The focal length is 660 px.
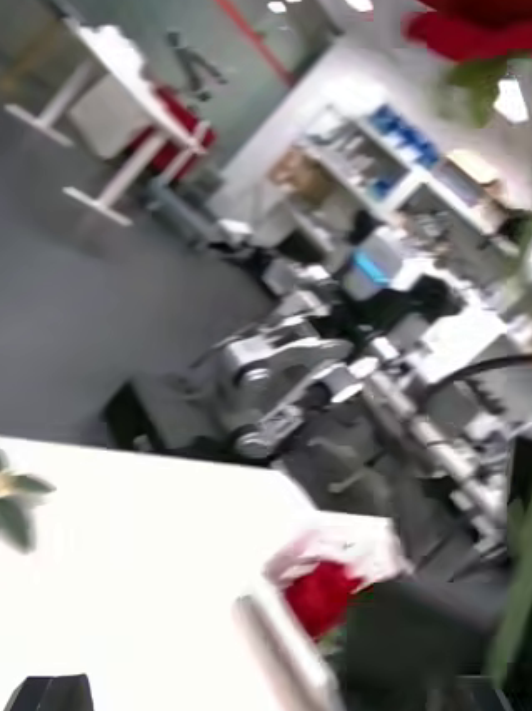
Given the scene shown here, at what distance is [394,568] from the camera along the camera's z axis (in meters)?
0.90

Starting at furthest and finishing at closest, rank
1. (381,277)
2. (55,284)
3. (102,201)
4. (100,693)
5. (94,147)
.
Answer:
(94,147) → (102,201) → (55,284) → (381,277) → (100,693)

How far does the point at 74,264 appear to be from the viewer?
3539 mm

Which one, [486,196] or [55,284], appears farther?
[486,196]

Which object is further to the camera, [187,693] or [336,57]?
[336,57]

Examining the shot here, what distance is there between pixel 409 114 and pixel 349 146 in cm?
61.1

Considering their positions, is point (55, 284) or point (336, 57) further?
point (336, 57)

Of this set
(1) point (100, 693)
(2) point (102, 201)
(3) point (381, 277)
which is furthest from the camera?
(2) point (102, 201)

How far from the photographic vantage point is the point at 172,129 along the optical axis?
461.2 cm

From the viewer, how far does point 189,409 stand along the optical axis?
2652mm

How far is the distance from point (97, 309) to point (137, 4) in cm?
350.0

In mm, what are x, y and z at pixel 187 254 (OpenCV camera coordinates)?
(-661, -851, 5544)

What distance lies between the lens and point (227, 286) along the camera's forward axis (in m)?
5.73

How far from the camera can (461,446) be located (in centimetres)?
327.1

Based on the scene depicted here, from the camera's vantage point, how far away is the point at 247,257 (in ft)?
7.34

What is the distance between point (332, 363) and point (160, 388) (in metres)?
0.74

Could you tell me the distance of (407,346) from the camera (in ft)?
7.67

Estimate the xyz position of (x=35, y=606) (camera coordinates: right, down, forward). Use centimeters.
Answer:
(-18.2, 19.9, 51.1)

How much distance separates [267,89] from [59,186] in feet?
9.00

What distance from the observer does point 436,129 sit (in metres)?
6.05

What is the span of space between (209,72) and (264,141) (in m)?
0.79

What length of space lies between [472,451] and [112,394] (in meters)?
1.86

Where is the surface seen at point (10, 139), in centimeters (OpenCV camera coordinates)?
(-171.7, -145.6, 440.3)
